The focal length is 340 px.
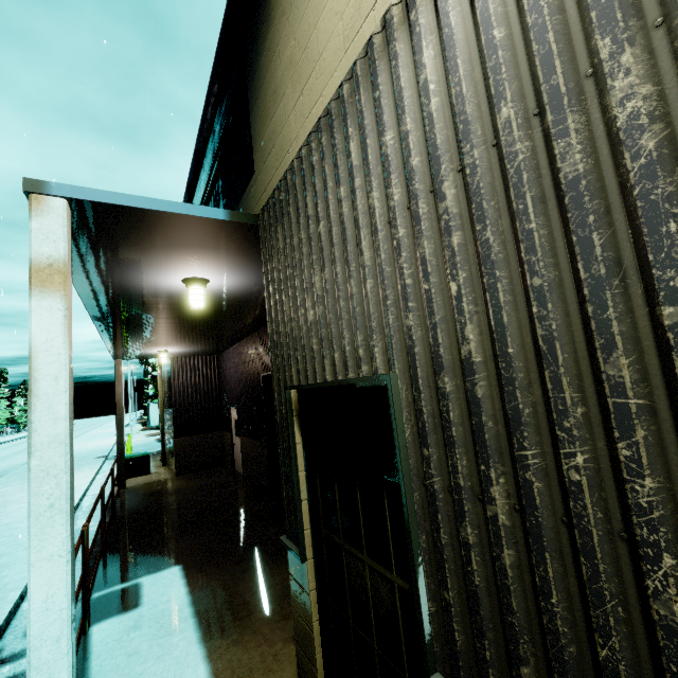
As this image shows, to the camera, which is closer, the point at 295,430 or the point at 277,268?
the point at 295,430

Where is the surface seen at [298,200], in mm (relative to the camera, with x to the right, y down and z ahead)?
(-351, -1188, 2914)

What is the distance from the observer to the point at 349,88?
220 cm

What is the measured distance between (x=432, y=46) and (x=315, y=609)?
402 centimetres

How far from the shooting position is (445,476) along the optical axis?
1.60 meters

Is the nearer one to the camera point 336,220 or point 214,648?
point 336,220

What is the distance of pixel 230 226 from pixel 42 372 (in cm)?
221

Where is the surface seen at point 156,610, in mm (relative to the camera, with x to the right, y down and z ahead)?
(-2704, 4020, 5016)

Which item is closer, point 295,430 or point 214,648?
point 295,430

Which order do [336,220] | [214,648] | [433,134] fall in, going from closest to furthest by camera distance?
[433,134] < [336,220] < [214,648]

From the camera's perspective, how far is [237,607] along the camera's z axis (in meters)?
4.87

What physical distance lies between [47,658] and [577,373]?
12.7 feet

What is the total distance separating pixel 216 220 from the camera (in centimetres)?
365

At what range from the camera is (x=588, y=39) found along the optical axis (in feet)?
3.46

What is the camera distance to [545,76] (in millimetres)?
1167

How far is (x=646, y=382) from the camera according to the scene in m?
0.96

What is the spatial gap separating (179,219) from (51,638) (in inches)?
143

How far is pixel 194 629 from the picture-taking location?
450cm

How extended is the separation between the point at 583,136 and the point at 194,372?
1562 cm

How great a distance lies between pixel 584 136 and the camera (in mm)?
1071

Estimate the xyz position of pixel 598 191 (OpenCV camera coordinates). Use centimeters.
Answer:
(80, -46, 104)

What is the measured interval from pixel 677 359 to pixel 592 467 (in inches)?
16.0

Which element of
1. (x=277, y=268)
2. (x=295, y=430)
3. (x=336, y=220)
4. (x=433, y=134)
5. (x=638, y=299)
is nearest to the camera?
(x=638, y=299)
